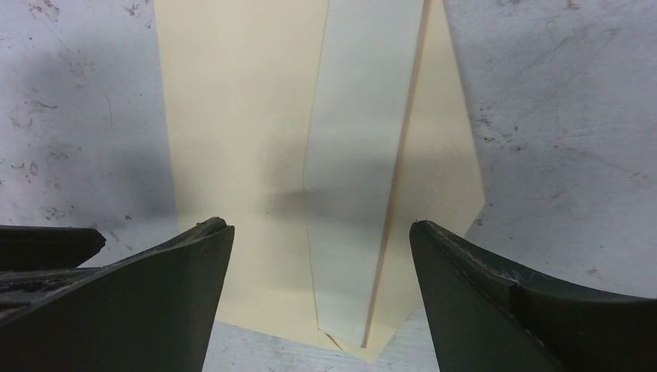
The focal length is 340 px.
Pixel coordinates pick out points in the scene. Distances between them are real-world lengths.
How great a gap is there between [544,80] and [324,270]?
0.139m

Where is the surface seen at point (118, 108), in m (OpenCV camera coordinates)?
(-0.120, -0.044, 0.193)

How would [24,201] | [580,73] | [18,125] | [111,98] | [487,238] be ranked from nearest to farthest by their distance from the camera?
[580,73] < [487,238] < [111,98] < [18,125] < [24,201]

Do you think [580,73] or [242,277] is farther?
[242,277]

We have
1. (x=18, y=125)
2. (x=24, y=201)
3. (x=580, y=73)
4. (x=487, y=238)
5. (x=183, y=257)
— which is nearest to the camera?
(x=183, y=257)

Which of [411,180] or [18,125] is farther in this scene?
[18,125]

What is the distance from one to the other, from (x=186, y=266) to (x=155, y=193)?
122 mm

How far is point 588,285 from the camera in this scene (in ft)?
0.515

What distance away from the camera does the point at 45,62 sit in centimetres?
19.6

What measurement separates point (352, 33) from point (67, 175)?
20.5 centimetres

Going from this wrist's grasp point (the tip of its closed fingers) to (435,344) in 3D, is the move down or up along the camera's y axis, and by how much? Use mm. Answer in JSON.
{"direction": "down", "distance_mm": 38}

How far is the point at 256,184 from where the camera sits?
184 millimetres

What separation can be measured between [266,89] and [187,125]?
52 millimetres

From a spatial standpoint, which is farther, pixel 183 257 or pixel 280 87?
pixel 280 87

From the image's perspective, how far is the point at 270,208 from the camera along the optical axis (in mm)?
187

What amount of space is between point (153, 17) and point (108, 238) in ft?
0.483

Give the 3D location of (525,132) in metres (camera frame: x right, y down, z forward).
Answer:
(0.086, -0.023, 0.144)

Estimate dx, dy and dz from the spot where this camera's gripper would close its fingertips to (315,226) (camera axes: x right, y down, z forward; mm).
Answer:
(-3, 4, 34)

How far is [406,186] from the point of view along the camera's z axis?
0.539 ft

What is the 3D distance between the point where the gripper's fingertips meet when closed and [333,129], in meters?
0.048

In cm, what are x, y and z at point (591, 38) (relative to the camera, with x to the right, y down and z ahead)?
(10.3, -5.7, 12.9)

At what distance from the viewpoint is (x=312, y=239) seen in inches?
7.34

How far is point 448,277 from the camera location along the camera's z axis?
10.6 cm

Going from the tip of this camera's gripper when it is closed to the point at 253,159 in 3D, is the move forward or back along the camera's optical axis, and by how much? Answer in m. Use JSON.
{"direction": "forward", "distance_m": 0.031}

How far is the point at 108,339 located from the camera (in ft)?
0.216

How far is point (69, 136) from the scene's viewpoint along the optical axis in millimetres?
209

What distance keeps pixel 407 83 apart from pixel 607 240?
114mm
